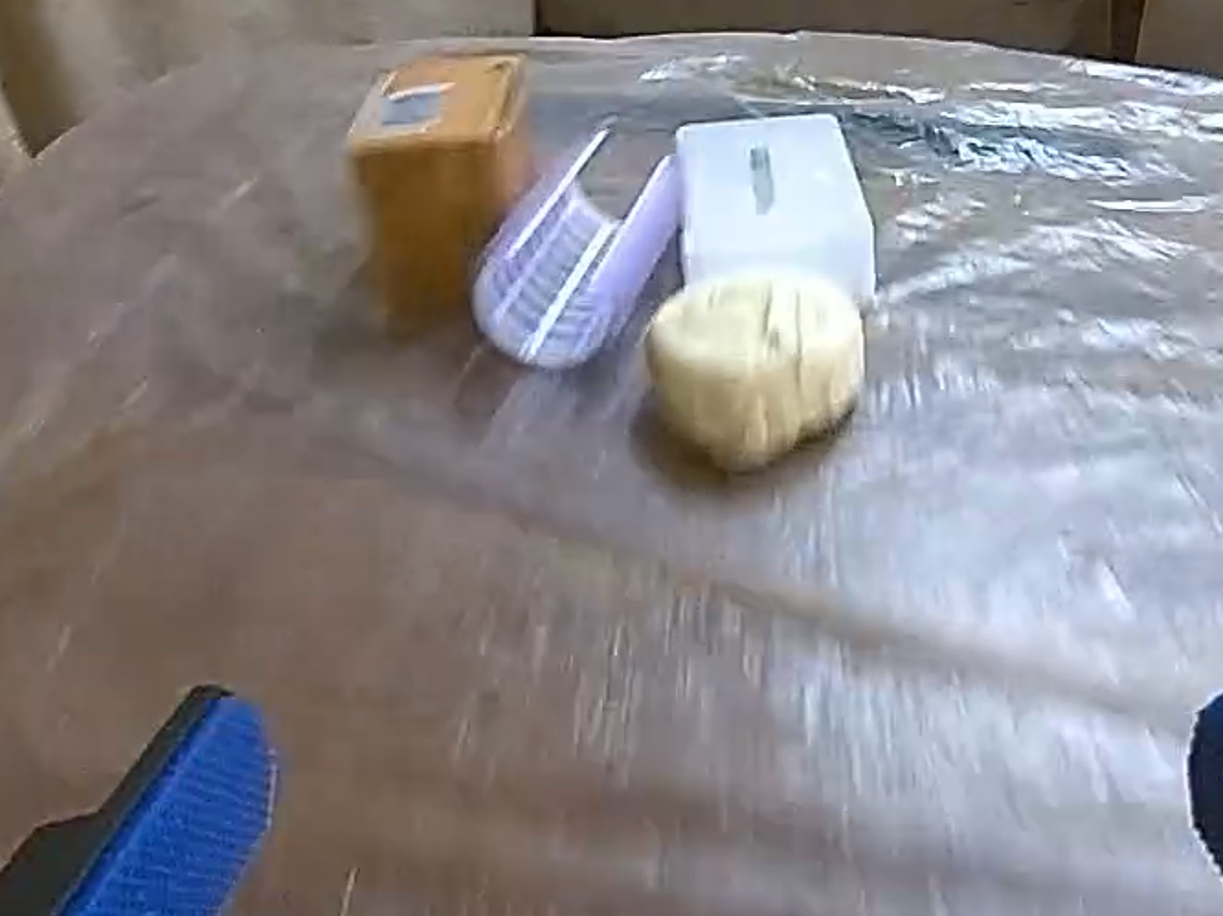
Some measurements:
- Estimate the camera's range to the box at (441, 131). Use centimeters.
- 29.9 centimeters
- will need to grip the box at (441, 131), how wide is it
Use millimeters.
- 49 millimeters
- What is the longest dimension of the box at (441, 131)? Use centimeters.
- 7.8 centimeters
